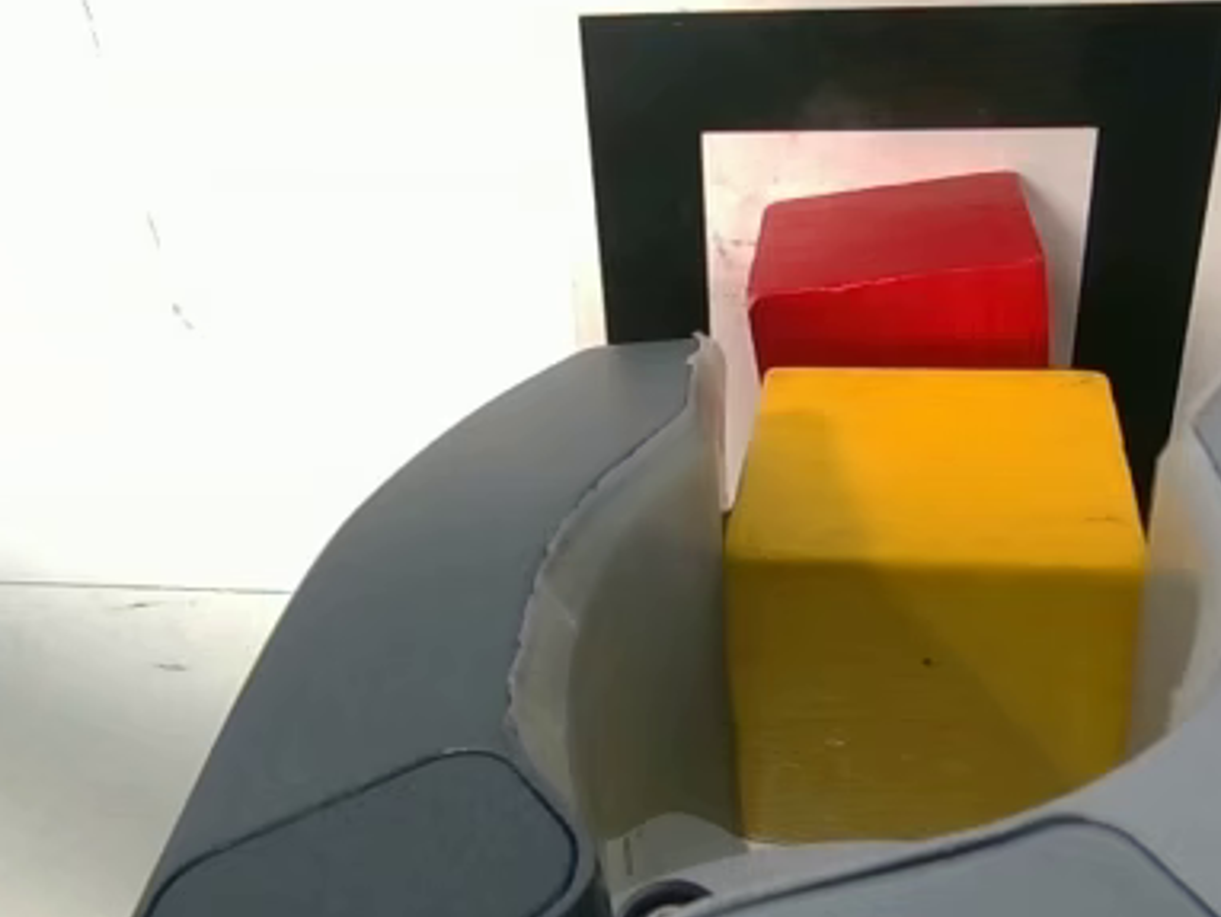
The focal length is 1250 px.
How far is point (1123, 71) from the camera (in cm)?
18.7
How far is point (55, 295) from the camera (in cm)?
22.5
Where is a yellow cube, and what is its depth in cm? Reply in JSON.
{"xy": [867, 659], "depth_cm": 12.5}
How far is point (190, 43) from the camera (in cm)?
19.9
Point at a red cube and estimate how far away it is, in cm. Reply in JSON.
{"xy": [925, 276], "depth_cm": 16.5}
